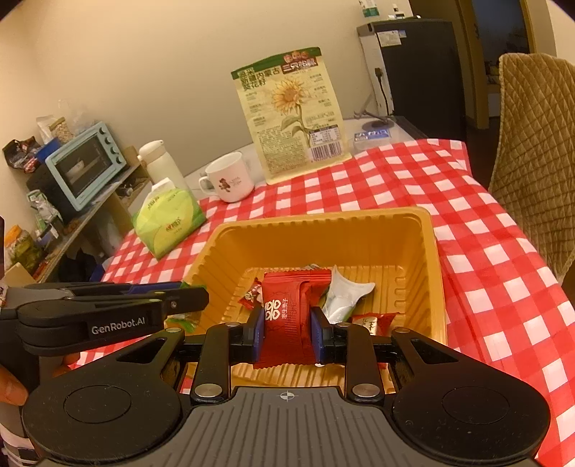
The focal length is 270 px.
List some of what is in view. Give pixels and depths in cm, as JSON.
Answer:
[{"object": "small red candy", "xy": [251, 296], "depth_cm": 31.5}, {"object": "toaster oven", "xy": [82, 165], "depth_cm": 93.9}, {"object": "white packet", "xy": [345, 294], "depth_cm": 27.3}, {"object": "red snack packet", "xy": [288, 316], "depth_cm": 13.4}, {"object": "tray", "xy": [323, 229], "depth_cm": 31.1}]

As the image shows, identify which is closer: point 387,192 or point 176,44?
point 387,192

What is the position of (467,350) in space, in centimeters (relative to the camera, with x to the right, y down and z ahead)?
(16.8, 9.5, 19.6)

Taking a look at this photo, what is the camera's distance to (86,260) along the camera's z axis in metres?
1.020

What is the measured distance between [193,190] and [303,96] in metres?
0.367

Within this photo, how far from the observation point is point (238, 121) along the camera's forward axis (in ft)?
3.740

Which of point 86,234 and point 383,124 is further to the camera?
point 86,234

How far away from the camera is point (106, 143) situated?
1072 millimetres

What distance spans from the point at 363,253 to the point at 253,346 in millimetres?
242

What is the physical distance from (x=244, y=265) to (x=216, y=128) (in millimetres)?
1024

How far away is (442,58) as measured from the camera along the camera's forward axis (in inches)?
24.33

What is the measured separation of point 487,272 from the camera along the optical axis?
0.244 meters

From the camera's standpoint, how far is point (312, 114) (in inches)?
19.46

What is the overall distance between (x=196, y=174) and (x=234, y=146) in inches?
20.24

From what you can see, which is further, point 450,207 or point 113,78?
point 113,78

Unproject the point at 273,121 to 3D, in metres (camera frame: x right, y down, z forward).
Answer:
(-0.028, -0.260, 0.506)

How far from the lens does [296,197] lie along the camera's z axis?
1.583 ft

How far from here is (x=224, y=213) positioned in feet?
1.728
